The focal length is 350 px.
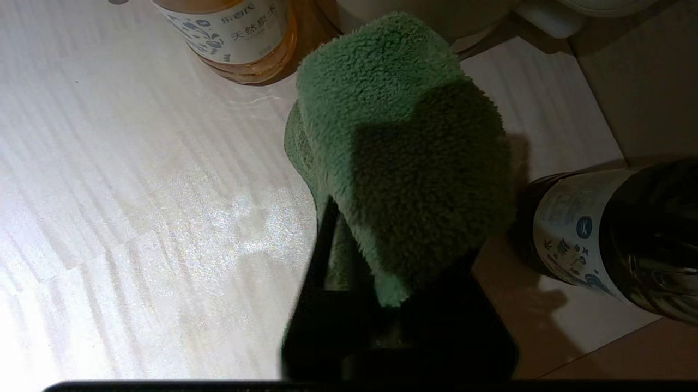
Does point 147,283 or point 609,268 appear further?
point 147,283

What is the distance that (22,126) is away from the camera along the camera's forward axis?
0.240 m

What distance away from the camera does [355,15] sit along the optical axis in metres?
0.186

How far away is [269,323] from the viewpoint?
237mm

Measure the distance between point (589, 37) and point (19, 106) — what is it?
1.255 feet

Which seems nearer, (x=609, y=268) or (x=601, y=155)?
(x=609, y=268)

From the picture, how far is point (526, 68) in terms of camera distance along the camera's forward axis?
24.2cm

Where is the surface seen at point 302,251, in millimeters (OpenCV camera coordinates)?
(-31, 36, 239)

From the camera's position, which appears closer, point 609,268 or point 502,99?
point 609,268

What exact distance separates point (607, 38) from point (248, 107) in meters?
0.230

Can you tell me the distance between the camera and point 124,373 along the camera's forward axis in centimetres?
23.4

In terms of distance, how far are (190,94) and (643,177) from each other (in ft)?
0.845

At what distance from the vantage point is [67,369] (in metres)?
0.234

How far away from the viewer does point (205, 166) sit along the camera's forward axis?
241mm

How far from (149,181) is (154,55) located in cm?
8.9

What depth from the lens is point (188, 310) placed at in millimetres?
237

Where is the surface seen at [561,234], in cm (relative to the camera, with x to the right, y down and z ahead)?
(10.3, 1.7, 16.7)
